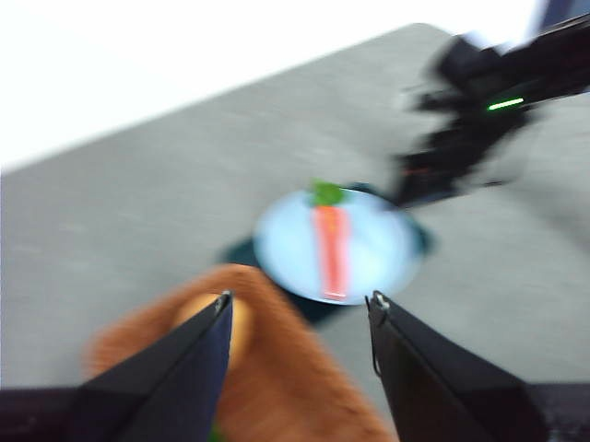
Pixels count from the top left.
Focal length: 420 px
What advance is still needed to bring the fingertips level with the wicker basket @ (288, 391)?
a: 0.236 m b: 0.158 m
a
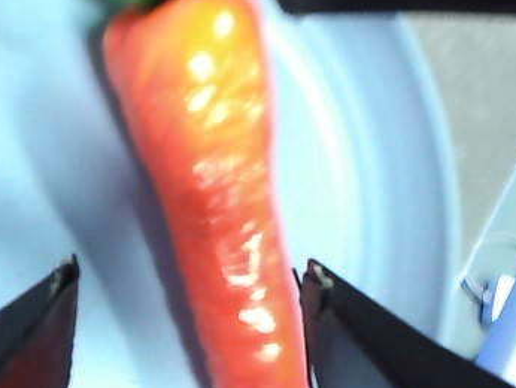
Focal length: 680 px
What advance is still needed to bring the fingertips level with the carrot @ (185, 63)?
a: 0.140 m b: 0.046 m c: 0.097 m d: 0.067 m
d
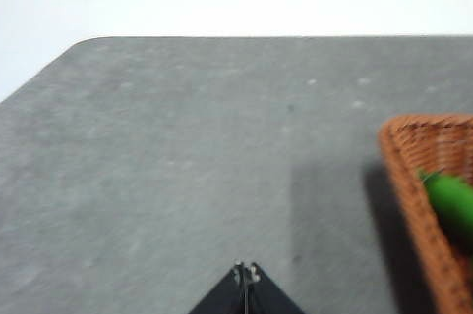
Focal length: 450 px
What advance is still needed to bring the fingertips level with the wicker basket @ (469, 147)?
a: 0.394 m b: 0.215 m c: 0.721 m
b
